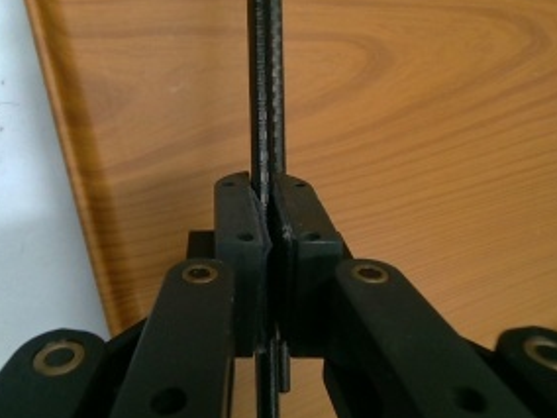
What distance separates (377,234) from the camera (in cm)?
14.8

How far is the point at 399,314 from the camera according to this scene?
0.212 feet

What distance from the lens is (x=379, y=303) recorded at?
0.07m

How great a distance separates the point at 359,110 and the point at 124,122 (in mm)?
80

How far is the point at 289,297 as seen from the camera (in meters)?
0.08

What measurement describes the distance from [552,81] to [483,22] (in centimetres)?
4.3

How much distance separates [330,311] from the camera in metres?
0.08

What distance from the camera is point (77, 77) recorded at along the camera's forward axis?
0.11 meters

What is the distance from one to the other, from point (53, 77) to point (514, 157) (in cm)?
17.2

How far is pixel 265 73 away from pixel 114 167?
1.95 inches

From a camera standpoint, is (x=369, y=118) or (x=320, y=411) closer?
(x=320, y=411)

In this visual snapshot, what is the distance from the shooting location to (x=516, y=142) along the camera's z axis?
0.18 meters

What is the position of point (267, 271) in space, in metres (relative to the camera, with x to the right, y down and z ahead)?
(-0.002, 0.013, 0.088)

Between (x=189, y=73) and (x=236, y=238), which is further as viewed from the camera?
(x=189, y=73)

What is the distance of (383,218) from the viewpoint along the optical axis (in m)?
0.15

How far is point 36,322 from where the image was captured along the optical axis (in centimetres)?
10.6

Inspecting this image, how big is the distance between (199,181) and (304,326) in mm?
59

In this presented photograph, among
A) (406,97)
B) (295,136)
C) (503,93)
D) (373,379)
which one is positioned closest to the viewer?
(373,379)

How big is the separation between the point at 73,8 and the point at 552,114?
0.636 feet

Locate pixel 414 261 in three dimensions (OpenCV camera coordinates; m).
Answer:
(0.046, 0.018, 0.153)

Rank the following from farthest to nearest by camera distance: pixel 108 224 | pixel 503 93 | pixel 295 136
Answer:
pixel 503 93
pixel 295 136
pixel 108 224

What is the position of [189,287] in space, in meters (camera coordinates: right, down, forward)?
(-0.015, 0.013, 0.068)
